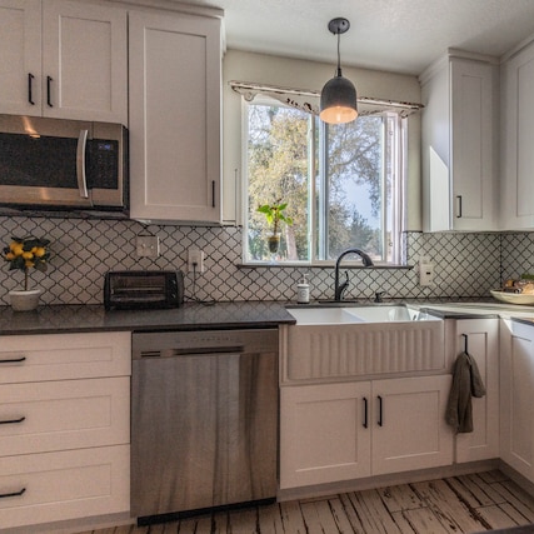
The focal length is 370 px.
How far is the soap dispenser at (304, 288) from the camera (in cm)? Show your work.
Endpoints: (303, 274), (303, 303)
True span ≈ 18.0 cm
Apparent span = 303 − 274 = 29 px
Distance = focal length × true span ÷ apparent span = 370 × 18.0 ÷ 29 = 229.7 cm
